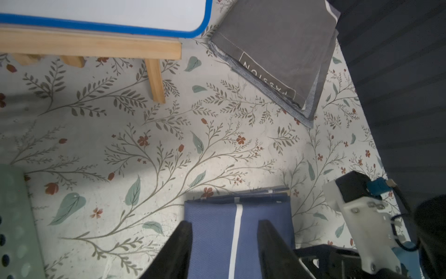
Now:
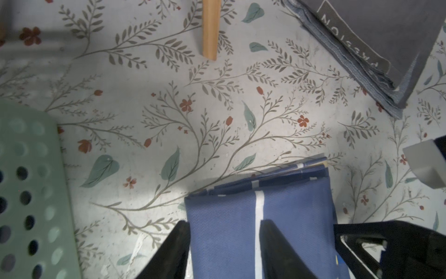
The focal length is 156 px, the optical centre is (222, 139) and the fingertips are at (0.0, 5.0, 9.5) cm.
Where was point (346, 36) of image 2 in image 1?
[263, 75]
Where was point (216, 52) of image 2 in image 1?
[165, 96]
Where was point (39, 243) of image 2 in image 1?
[14, 277]
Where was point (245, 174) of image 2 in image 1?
[199, 189]
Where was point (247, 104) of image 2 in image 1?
[194, 133]
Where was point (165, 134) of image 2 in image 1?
[126, 166]
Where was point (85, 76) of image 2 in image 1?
[49, 128]
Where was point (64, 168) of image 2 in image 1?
[32, 211]
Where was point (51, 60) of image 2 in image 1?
[16, 119]
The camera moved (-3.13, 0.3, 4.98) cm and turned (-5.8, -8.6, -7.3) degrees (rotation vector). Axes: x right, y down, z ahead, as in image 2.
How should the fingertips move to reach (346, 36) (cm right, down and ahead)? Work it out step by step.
Same point in image 1: (263, 75)
Lens distortion: small
Without the rotation = (263, 75) rotated by (5.8, 8.6, 7.3) degrees = (302, 59)
Parallax in x = 302 - 346 = -44 px
Pixels from centre = 302 - 222 = 80 px
Depth = (focal length * move right - pixels from centre * move ahead) / parallax = (156 * (-3.13) - 80 * 4.98) / (-44) = (-488.28 - 398.4) / (-44) = -886.68 / (-44) = 20.2 cm
Right of the camera ≈ 16.1 cm
Down from the camera ≈ -12.5 cm
From the fingertips = (right, down, depth) - fingertips = (16.1, -12.5, 20.2) - (0.0, 5.0, 9.5) = (16.1, -17.5, 10.7) cm
Between the fingers? no
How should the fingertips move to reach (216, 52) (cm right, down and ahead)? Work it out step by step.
Same point in image 1: (165, 96)
Lens distortion: small
Without the rotation = (165, 96) rotated by (5.8, 8.6, 7.3) degrees = (196, 75)
Parallax in y = 75 - 52 = 23 px
Pixels from centre = 75 - 139 = -64 px
Depth = (focal length * move down - pixels from centre * move ahead) / parallax = (156 * 0.3 - (-64) * 4.98) / 23 = (46.8 - (-318.72)) / 23 = 365.52 / 23 = 15.9 cm
Right of the camera ≈ -0.6 cm
Down from the camera ≈ -8.3 cm
From the fingertips = (right, down, depth) - fingertips = (-0.6, -8.3, 15.9) - (0.0, 5.0, 9.5) = (-0.6, -13.3, 6.4) cm
Between the fingers? no
